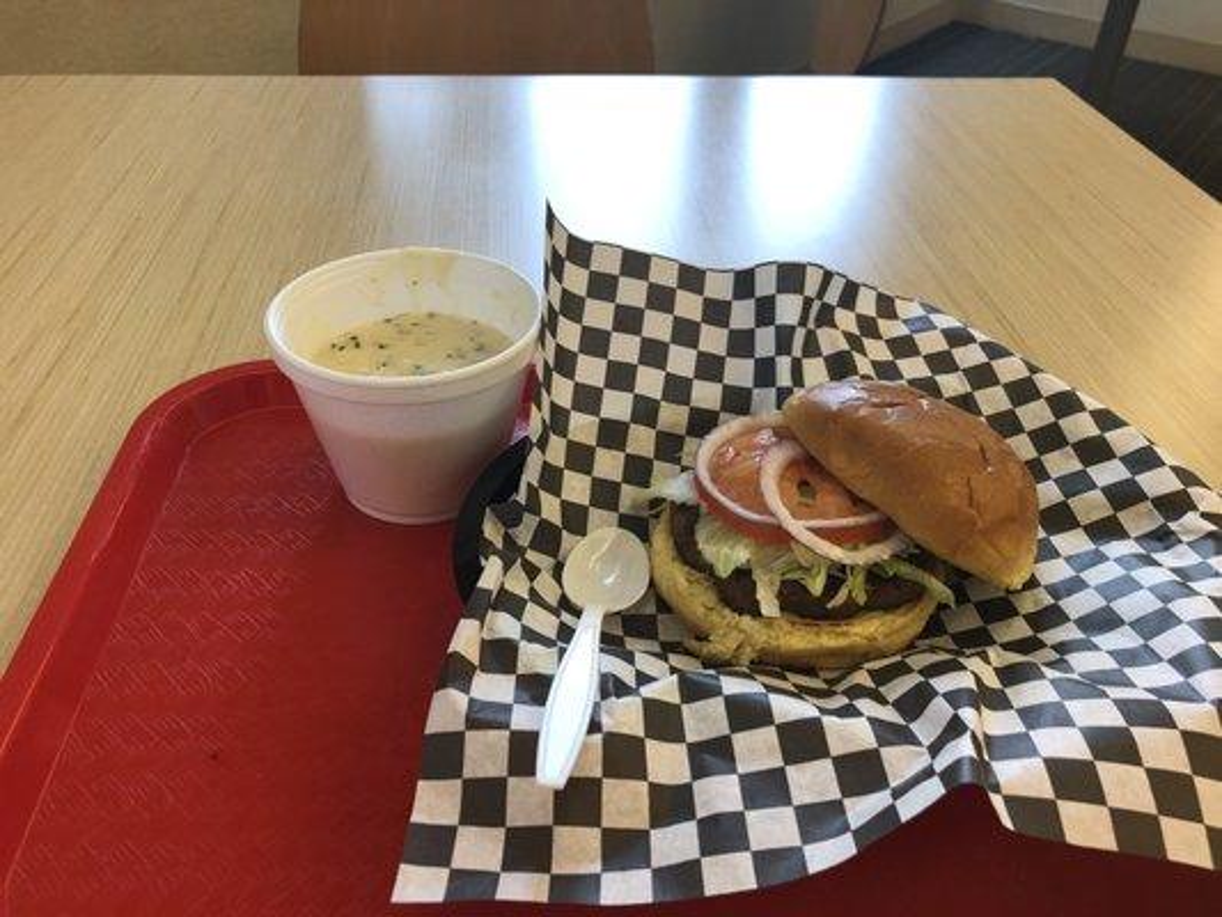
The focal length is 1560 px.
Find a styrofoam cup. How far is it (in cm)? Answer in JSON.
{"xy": [406, 411], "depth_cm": 57.7}
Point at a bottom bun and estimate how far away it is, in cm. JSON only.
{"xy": [776, 631], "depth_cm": 56.3}
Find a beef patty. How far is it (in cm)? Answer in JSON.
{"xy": [789, 588], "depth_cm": 56.6}
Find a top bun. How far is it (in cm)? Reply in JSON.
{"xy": [927, 473], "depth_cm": 56.0}
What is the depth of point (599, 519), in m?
0.619
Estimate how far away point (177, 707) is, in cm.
55.1
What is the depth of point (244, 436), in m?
0.682
